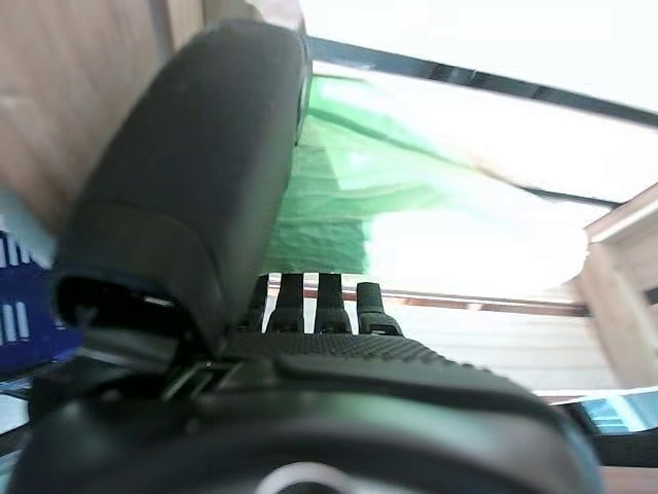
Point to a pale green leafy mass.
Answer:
(338,205)

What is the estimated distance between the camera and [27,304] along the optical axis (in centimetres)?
46.6

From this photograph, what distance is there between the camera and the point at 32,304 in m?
0.468

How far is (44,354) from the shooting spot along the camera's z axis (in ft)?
1.479

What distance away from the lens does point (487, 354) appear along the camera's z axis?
0.845 ft
